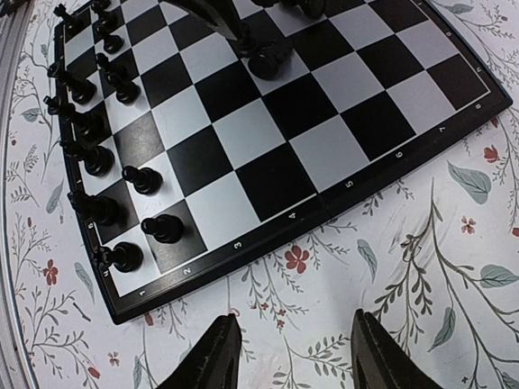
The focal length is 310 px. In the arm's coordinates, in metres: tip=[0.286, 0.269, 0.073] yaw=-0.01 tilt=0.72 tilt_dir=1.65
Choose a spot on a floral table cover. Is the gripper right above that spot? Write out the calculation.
Floral table cover: at (459, 256)
Going straight down, the gripper lands at: (303, 300)
Error right in the picture ≈ 0.092 m
Error up in the picture ≈ 0.018 m
Picture right, in the arm's axes = (cos(yaw), sin(yaw)) = (cos(-0.01), sin(-0.01)) = (1.000, -0.010)
Picture up, in the arm's axes = (-sin(yaw), cos(yaw)) = (0.010, 1.000)
Move = error right × picture right + error up × picture up = 0.092 × (1.000, -0.010) + 0.018 × (0.010, 1.000) = (0.092, 0.017) m
Goal = tip + move = (0.286, 0.269) + (0.092, 0.017) = (0.378, 0.286) m
Distance to move = √(0.092² + 0.017²) = 0.094 m
Lined up (within 0.02 m)? 0.094 ≥ 0.02, so no
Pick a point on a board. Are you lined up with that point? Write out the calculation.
Board: at (261, 159)
Going straight down, the gripper lands at: (303, 300)
Error right in the picture ≈ -0.019 m
Error up in the picture ≈ 0.075 m
Picture right, in the arm's axes = (cos(yaw), sin(yaw)) = (cos(-0.01), sin(-0.01)) = (1.000, -0.010)
Picture up, in the arm's axes = (-sin(yaw), cos(yaw)) = (0.010, 1.000)
Move = error right × picture right + error up × picture up = -0.019 × (1.000, -0.010) + 0.075 × (0.010, 1.000) = (-0.018, 0.075) m
Goal = tip + move = (0.286, 0.269) + (-0.018, 0.075) = (0.268, 0.344) m
Distance to move = √((-0.018)² + 0.075²) = 0.077 m
Lined up (within 0.02 m)? 0.077 ≥ 0.02, so no
